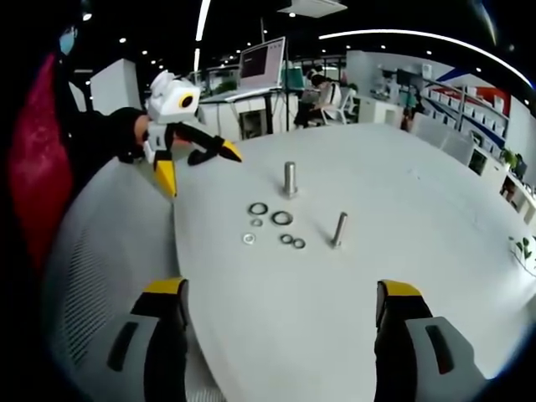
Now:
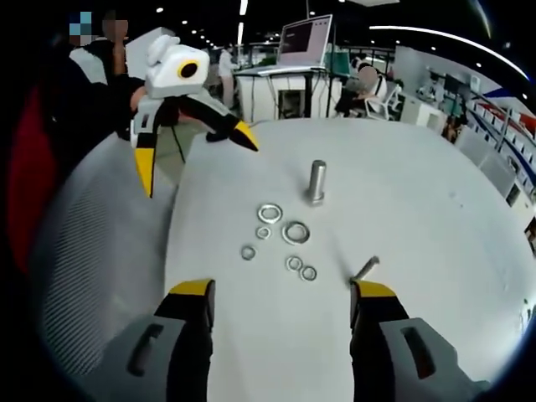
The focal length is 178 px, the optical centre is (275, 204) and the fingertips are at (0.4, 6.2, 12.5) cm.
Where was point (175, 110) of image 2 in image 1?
[172, 135]
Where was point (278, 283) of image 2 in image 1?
[276, 255]
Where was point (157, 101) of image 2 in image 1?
[163, 126]
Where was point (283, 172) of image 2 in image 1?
[261, 178]
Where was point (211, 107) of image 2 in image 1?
[202, 131]
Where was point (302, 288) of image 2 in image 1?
[295, 255]
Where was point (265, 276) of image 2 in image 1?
[264, 252]
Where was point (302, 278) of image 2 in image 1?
[294, 248]
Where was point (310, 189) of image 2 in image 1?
[285, 186]
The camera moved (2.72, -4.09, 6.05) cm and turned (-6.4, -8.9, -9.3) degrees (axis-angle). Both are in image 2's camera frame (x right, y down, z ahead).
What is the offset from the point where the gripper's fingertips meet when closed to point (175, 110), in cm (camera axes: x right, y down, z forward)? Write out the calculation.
Same point in image 1: (172, 135)
Lens distortion: too large to triangulate
Estimated depth ≈ 20.0 cm
Right of the camera ≈ -14.4 cm
Down from the camera ≈ -13.5 cm
Offset = (right, down, depth) - fingertips = (-14.4, -13.5, 20.0) - (0.4, 6.2, 12.5) = (-14.8, -19.7, 7.5) cm
Is that point where the fingertips would close? no
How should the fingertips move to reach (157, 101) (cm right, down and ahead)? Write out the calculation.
Same point in image 1: (163, 126)
Lens distortion: too large to triangulate
Estimated depth ≈ 14.3 cm
Right of the camera ≈ -13.3 cm
Down from the camera ≈ -11.7 cm
Offset = (right, down, depth) - fingertips = (-13.3, -11.7, 14.3) - (0.4, 6.2, 12.5) = (-13.7, -17.9, 1.8) cm
Is that point where the fingertips would close? no
